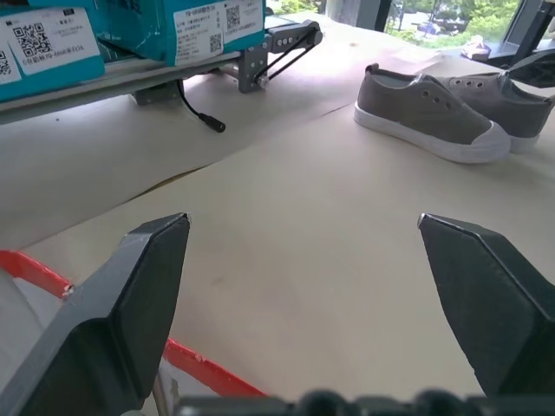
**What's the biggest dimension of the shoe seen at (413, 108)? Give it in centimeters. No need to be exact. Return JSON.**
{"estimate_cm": 17}

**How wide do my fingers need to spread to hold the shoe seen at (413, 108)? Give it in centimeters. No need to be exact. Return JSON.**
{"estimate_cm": 6}

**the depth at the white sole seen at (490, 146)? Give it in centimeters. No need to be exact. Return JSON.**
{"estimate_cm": 34}

